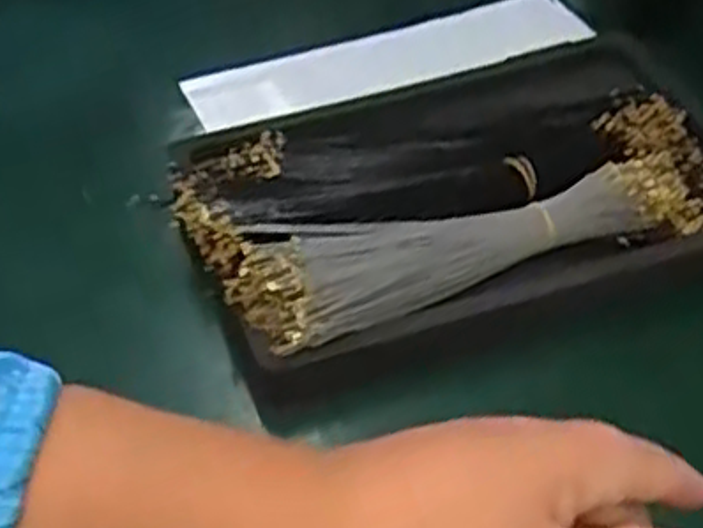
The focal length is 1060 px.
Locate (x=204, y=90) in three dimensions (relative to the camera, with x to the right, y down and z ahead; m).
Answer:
(-0.079, -0.093, 0.570)

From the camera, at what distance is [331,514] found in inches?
10.33

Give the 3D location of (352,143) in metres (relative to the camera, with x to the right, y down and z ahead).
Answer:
(0.000, -0.058, 0.519)

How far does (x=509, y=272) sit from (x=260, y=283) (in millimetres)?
105

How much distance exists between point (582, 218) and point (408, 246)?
79 mm

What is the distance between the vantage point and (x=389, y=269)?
42.2cm

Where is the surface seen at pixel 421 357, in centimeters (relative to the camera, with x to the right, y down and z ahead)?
(2.8, 3.8, 42.6)

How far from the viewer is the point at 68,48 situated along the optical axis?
66.6 cm

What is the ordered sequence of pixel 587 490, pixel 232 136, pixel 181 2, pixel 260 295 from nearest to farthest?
pixel 587 490 → pixel 260 295 → pixel 232 136 → pixel 181 2

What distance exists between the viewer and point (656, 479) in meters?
0.305

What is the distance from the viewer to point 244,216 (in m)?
0.449

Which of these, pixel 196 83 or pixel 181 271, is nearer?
pixel 181 271

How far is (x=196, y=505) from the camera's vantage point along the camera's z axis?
0.847 ft

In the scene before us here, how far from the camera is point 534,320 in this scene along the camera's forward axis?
44.0 cm

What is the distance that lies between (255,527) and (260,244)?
0.190m

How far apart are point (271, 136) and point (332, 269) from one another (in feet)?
0.360

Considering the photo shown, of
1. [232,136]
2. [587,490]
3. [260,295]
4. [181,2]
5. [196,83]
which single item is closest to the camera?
[587,490]

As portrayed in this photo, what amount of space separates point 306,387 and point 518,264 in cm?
10.5

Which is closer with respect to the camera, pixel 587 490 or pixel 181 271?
pixel 587 490

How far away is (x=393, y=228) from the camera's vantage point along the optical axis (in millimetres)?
441

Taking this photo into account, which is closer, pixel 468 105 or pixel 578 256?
pixel 578 256

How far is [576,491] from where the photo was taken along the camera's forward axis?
29.0cm

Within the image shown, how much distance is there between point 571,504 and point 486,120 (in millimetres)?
269
